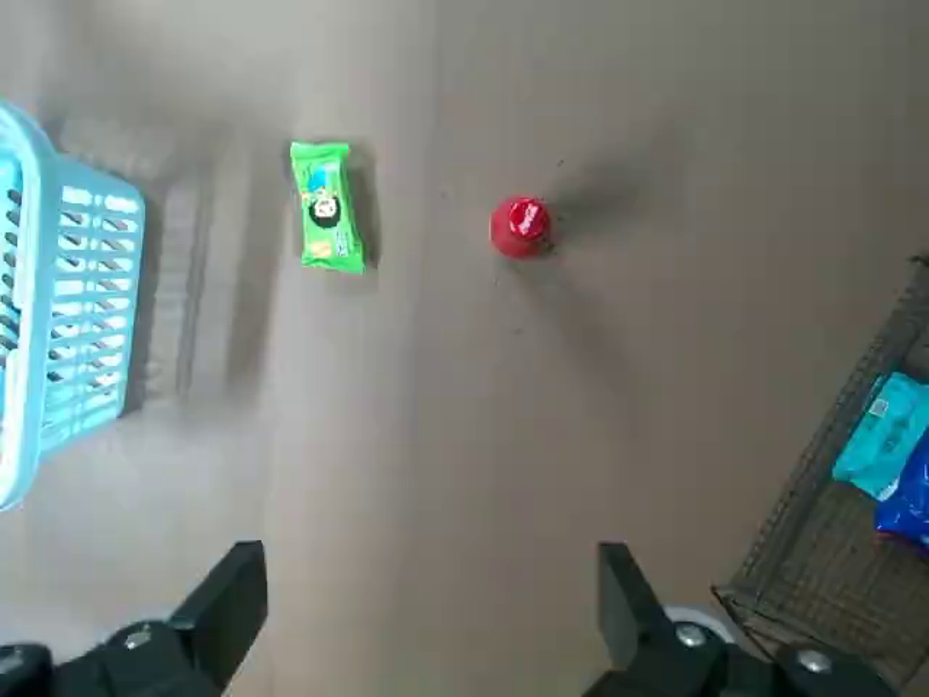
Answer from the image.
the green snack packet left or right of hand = Left
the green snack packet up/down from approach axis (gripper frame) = 11.0 cm up
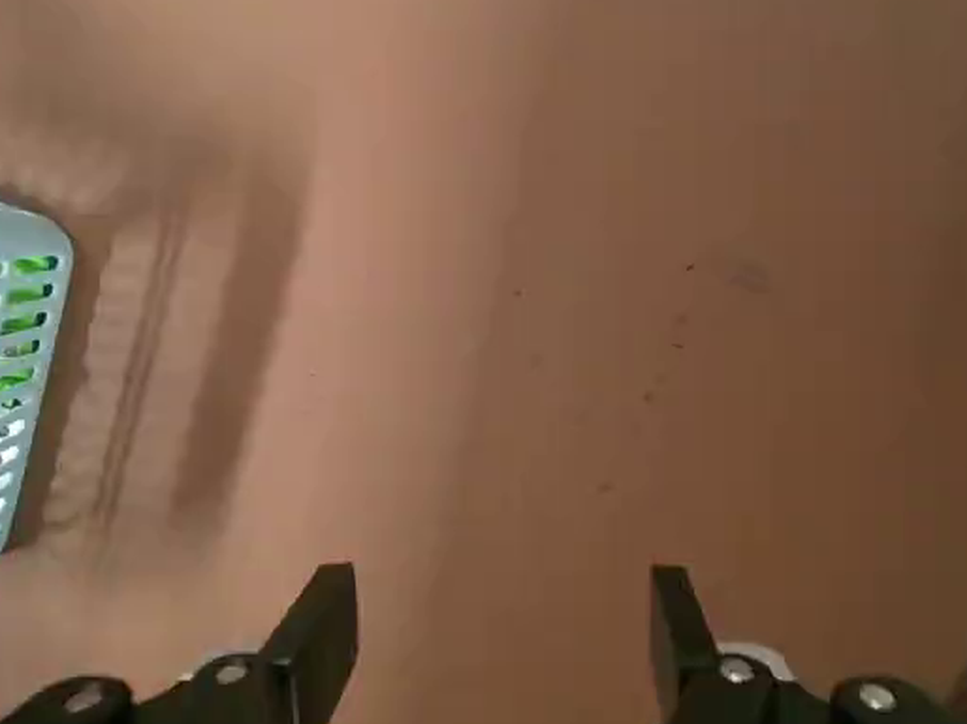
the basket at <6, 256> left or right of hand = Left
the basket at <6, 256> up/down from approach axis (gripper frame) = 6.9 cm up
